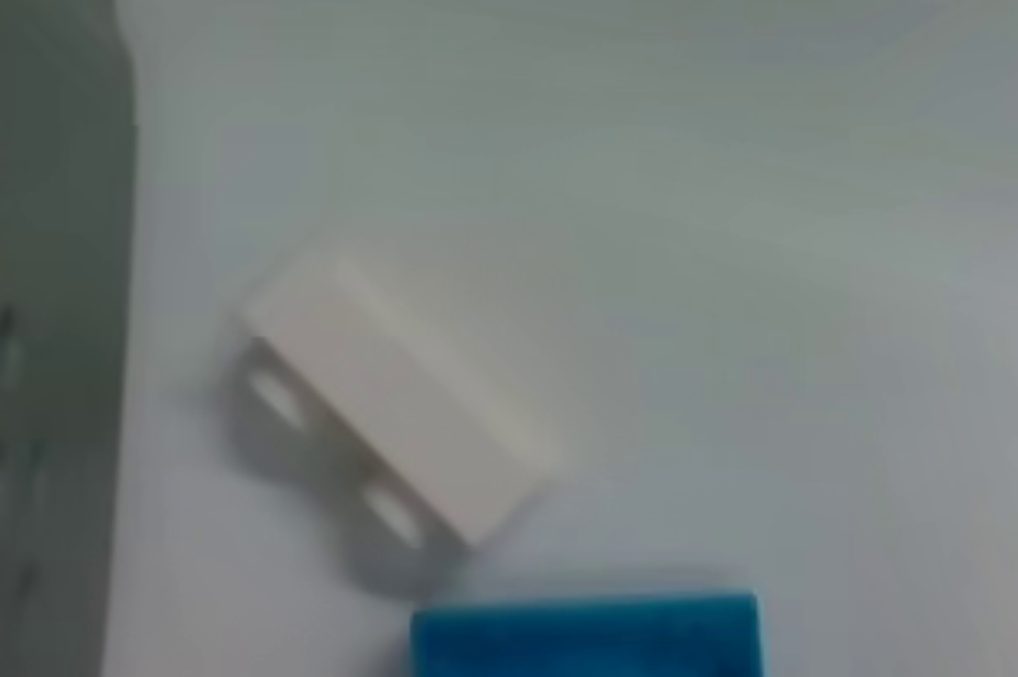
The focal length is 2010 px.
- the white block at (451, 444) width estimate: 11 mm
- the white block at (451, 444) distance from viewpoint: 184 mm
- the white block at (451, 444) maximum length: 30 mm
